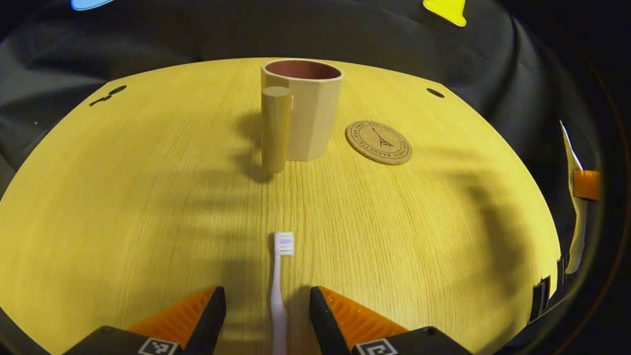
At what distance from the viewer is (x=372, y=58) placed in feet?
1.723

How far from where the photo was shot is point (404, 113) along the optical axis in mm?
370

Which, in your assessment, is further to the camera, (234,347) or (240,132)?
(240,132)

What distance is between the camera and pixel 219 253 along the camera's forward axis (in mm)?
148

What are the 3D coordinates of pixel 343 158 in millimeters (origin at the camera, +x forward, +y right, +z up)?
(245, 32, 24)

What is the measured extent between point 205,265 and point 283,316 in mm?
73

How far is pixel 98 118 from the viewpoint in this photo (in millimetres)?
256

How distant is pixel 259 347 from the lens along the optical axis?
0.103 metres

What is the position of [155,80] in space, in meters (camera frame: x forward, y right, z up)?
(0.371, -0.354, 0.276)

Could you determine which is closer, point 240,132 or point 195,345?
point 195,345

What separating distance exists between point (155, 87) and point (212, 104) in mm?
207

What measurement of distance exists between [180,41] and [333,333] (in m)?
0.672

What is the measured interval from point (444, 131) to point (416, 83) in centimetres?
28.4

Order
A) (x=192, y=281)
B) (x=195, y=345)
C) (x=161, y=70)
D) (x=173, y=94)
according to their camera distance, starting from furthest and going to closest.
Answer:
(x=161, y=70)
(x=173, y=94)
(x=192, y=281)
(x=195, y=345)

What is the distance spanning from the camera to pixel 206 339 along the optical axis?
0.069 m

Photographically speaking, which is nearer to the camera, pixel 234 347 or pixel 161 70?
pixel 234 347

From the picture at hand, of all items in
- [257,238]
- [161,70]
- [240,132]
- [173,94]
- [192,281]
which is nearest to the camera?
[192,281]

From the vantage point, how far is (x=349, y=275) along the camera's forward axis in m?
0.154

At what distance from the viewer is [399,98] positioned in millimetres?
420

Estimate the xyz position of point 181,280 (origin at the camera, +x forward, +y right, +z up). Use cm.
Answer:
(12.5, -9.7, -8.7)

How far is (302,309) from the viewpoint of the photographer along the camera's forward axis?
129 mm

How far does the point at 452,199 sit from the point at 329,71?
0.211 metres

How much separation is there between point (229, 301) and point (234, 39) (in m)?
0.604
